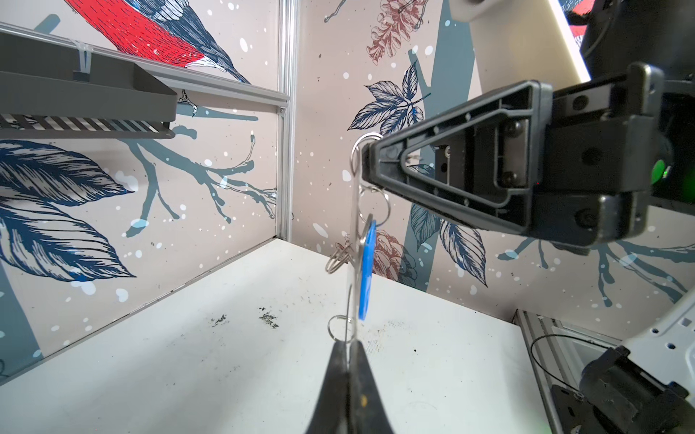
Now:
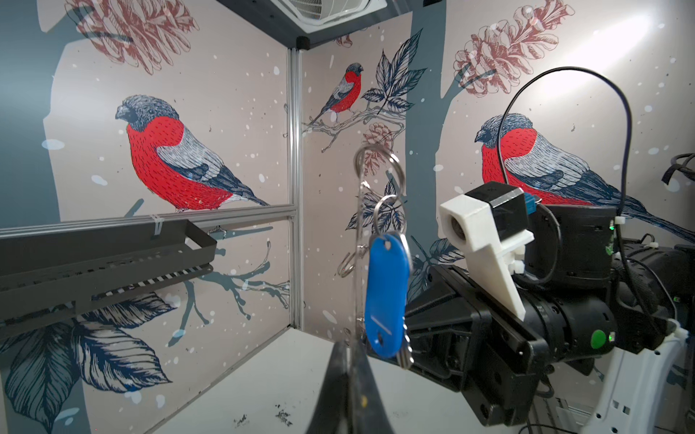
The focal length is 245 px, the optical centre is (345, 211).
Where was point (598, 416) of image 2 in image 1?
[655, 331]
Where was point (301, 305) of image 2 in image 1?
[289, 217]
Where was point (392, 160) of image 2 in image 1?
[420, 34]
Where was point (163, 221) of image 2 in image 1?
[93, 52]
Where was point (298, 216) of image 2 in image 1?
[289, 111]
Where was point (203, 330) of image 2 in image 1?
[173, 225]
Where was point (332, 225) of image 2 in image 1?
[331, 124]
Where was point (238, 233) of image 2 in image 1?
[213, 114]
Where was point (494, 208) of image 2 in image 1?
out of view
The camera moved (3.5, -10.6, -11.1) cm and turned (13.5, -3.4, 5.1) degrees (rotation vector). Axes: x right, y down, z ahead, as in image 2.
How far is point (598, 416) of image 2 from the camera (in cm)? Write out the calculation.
Match in image 1: (655, 331)
Lens distortion: small, but non-square pixels can throw off triangulation
Depth by eye ~ 34.0 cm
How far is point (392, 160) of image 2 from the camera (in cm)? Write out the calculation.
Match in image 1: (420, 34)
Lens distortion: small, but non-square pixels can throw off triangulation
Depth by eye ~ 70.9 cm
